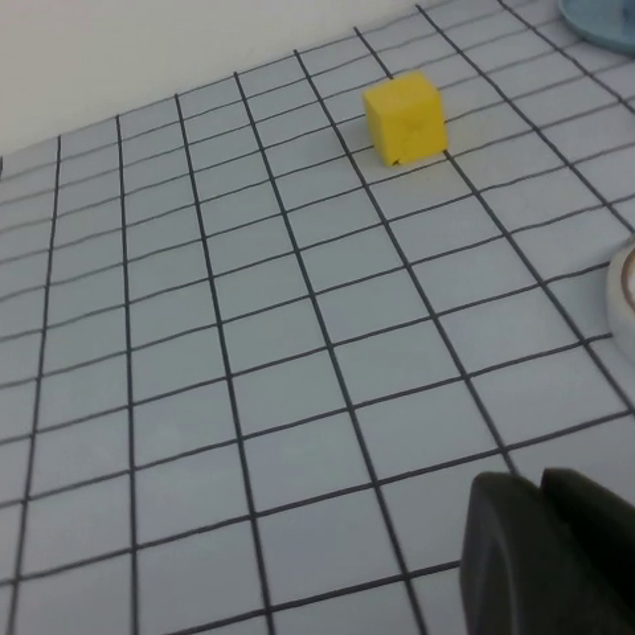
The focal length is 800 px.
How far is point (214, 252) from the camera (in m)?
0.470
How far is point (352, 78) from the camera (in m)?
0.584
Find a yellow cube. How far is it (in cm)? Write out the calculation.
Location: (402, 106)
Edge pixels: (393, 80), (419, 157)
Size in the image = √((419 - 393)² + (157 - 80)²) = 81 px
Real size ≈ 4.8 cm
Distance = focal length · real size / size in the image = 800 · 4.8 / 81 = 47.4 cm
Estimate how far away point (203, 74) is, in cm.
65.5
